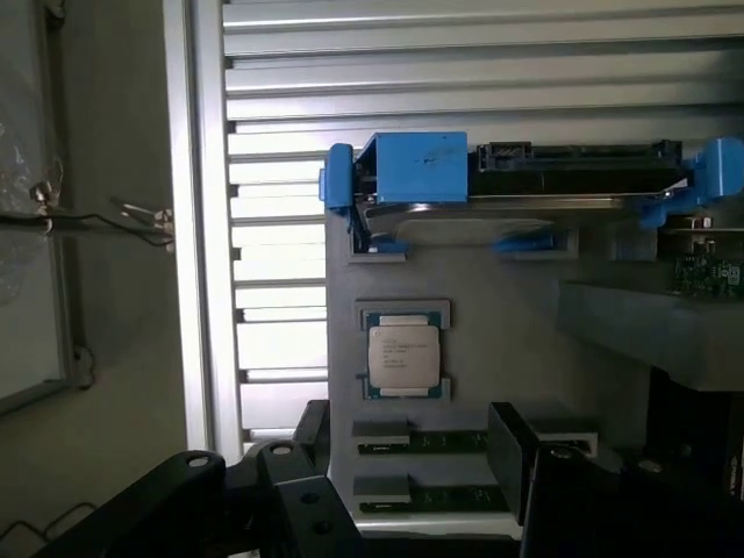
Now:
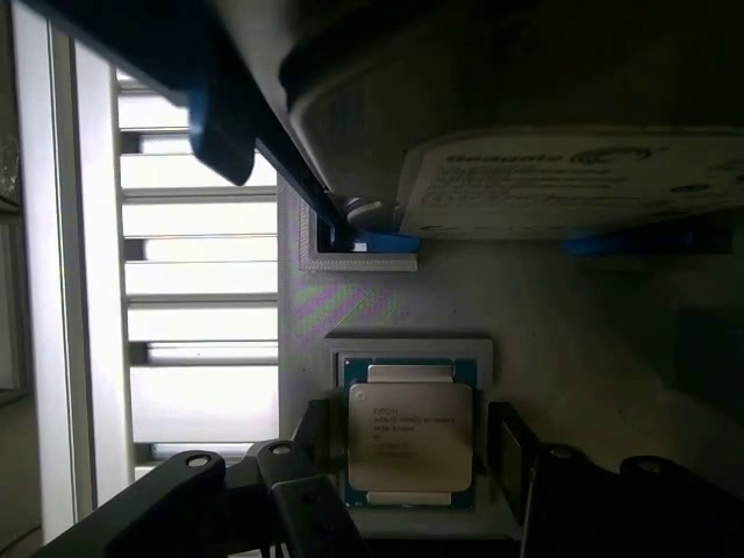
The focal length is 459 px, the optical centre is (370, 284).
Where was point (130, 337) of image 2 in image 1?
[237, 306]
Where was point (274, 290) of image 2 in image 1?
[324, 276]
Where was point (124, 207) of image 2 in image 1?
[233, 229]
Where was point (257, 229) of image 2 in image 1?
[313, 240]
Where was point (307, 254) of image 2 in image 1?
[344, 254]
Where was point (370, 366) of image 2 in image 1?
[380, 317]
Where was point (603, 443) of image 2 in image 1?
[517, 359]
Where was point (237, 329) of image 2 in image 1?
[301, 300]
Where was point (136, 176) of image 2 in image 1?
[239, 210]
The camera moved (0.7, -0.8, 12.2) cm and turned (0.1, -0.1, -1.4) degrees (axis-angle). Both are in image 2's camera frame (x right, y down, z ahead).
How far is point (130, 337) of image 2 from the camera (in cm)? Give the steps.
Same point in image 1: (237, 306)
Lens distortion: small
Corrected for the turn = (237, 306) rotated by (-0.1, 0.1, 1.4) degrees = (237, 304)
Shift in x = 237 - 130 = 107 px
Pixels from centre = 237 - 370 = -133 px
Depth = (focal length * move right - pixels from centre * move ahead) / shift = (459 * 0.7 - (-133) * 12.2) / 107 = (321.3 - (-1622.6)) / 107 = 1943.9 / 107 = 18.2 cm
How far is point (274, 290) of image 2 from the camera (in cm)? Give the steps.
Same point in image 1: (324, 276)
Lens distortion: small
Corrected for the turn = (324, 276) rotated by (-0.1, 0.1, 1.4) degrees = (325, 276)
Shift in x = 325 - 274 = 51 px
Pixels from centre = 325 - 370 = -45 px
Depth = (focal length * move right - pixels from centre * move ahead) / shift = (459 * 0.7 - (-45) * 12.2) / 51 = (321.3 - (-549)) / 51 = 870.3 / 51 = 17.1 cm
